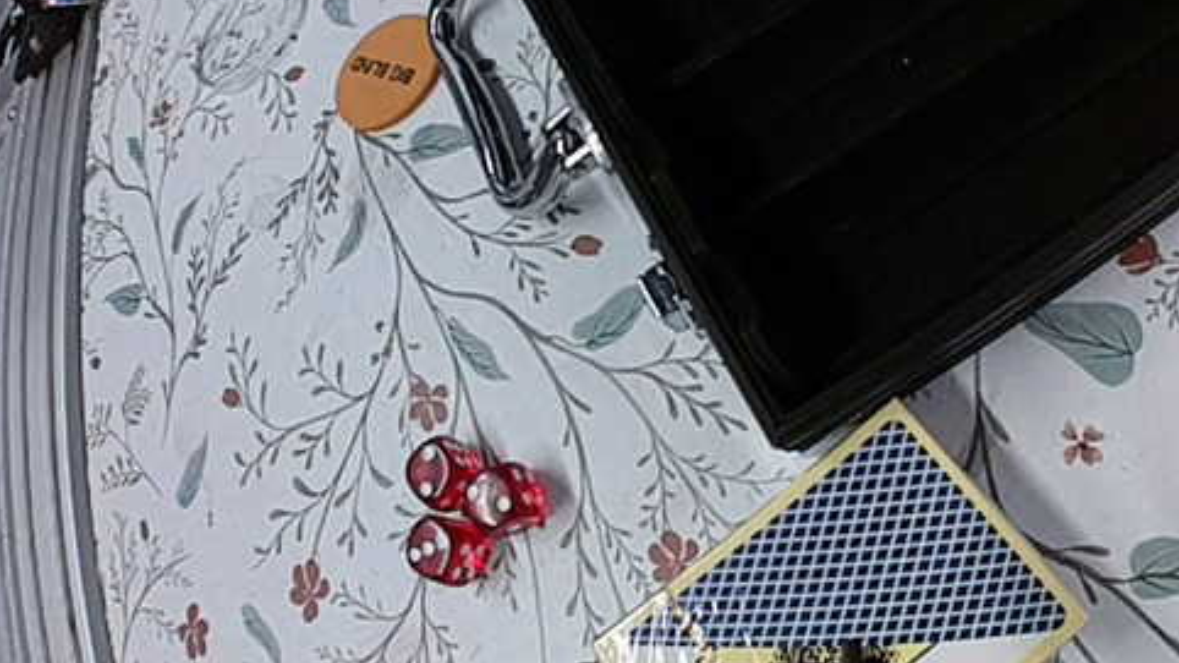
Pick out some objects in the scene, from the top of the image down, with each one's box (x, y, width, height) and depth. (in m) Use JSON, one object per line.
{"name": "orange poker chip", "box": [338, 15, 100, 120], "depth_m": 0.280}
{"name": "red dice", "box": [406, 438, 81, 73], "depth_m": 0.208}
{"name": "red dice", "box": [467, 462, 86, 74], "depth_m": 0.200}
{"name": "red dice", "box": [406, 516, 88, 71], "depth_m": 0.200}

